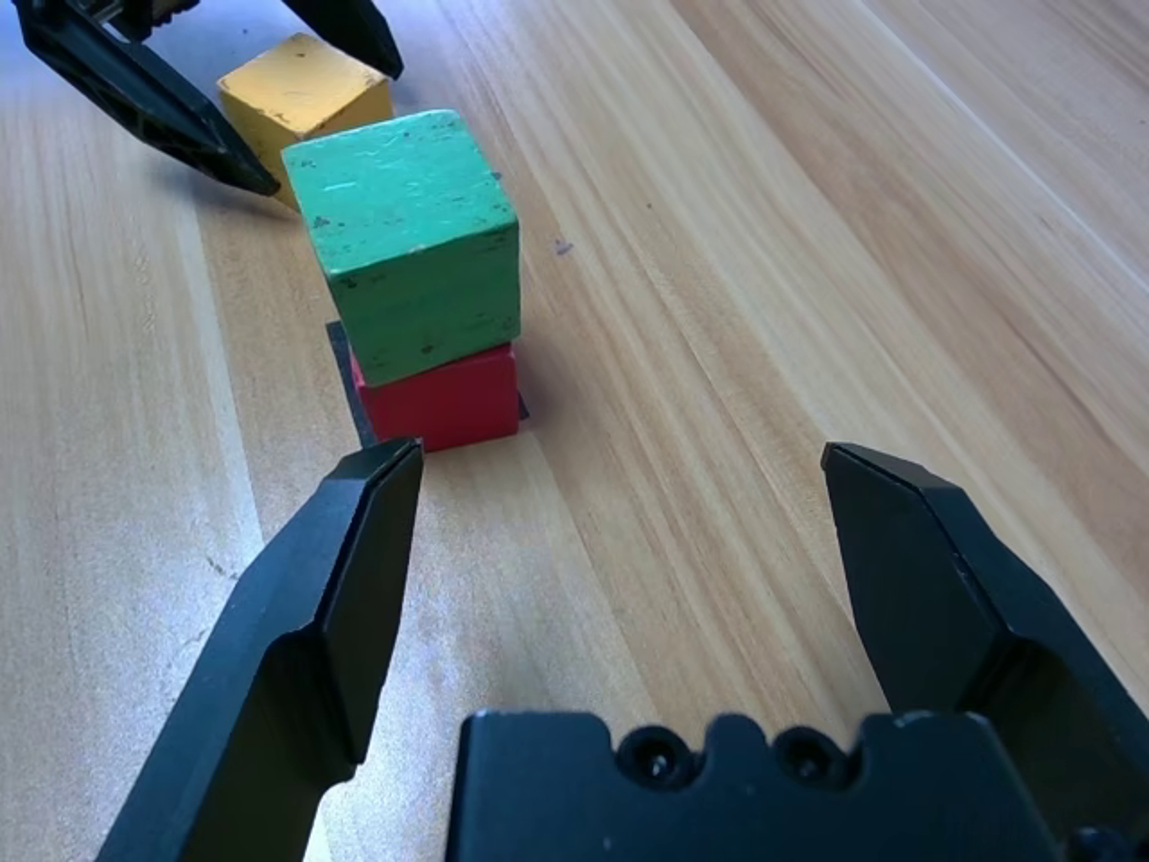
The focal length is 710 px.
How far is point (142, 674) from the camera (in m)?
0.17
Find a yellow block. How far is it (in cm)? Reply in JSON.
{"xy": [300, 90], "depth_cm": 22.0}
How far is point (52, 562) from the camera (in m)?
0.18
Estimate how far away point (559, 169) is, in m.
0.26
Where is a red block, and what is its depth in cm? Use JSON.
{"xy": [460, 403], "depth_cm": 18.5}
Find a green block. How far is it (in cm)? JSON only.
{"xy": [408, 214], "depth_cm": 14.1}
